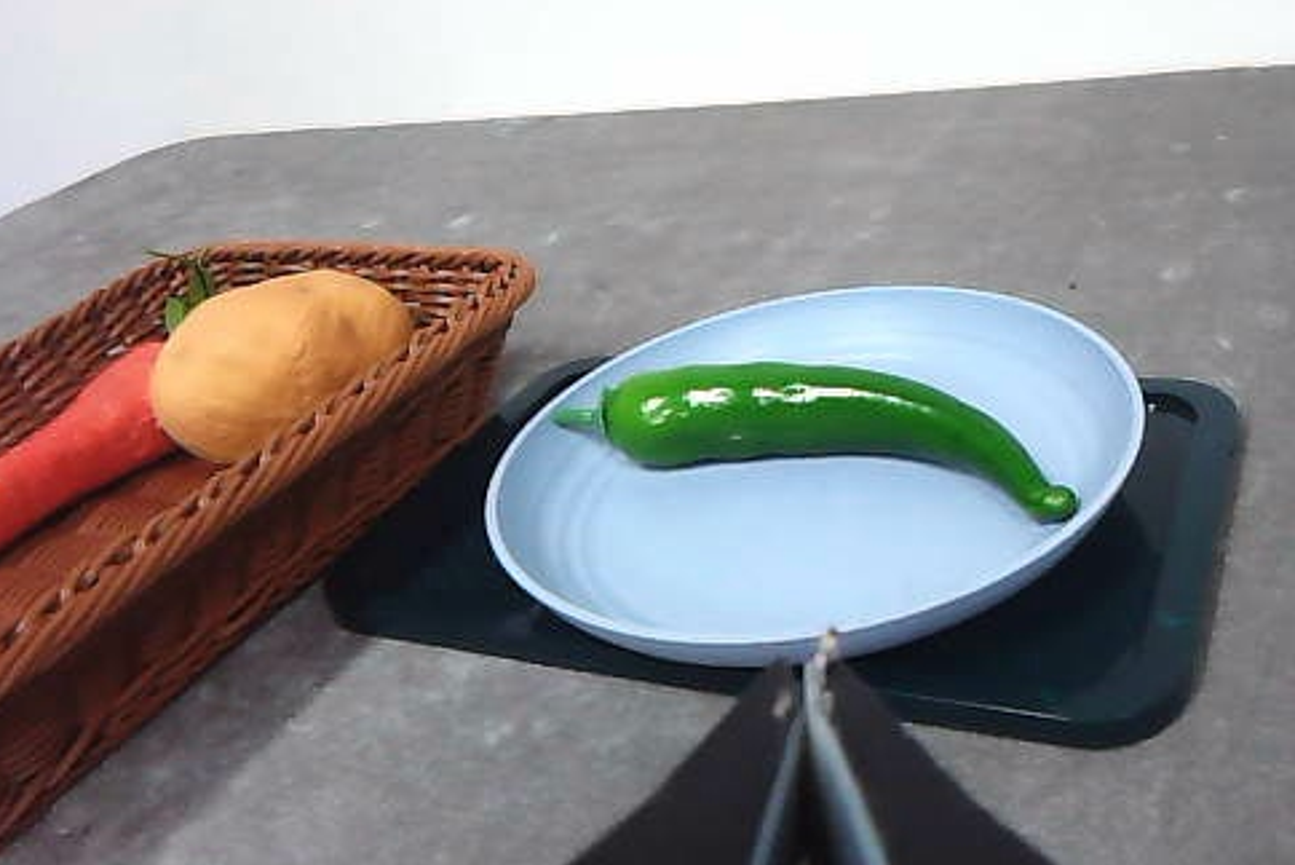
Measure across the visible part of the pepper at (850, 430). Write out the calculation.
True size ≈ 14.0 cm
Edge pixels: (603, 396), (1027, 455)
Apparent size = √((1027 − 603)² + (455 − 396)²) = 428 px
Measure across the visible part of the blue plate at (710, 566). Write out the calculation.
True size ≈ 18.9 cm
Edge pixels: (485, 515), (1141, 438)
Apparent size = √((1141 − 485)² + (515 − 438)²) = 661 px
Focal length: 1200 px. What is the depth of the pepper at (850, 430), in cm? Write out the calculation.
Distance = focal length × true size / apparent size = 1200 × 14.0 / 428 = 39.3 cm
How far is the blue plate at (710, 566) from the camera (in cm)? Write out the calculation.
Distance = focal length × true size / apparent size = 1200 × 18.9 / 661 = 34.3 cm
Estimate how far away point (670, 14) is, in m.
0.775
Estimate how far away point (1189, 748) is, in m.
0.280
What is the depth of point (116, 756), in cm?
33.5
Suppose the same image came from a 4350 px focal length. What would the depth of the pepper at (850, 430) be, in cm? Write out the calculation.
Distance = focal length × true size / apparent size = 4350 × 14.0 / 428 = 142.3 cm
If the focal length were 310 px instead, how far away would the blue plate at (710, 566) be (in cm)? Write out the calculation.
Distance = focal length × true size / apparent size = 310 × 18.9 / 661 = 8.9 cm
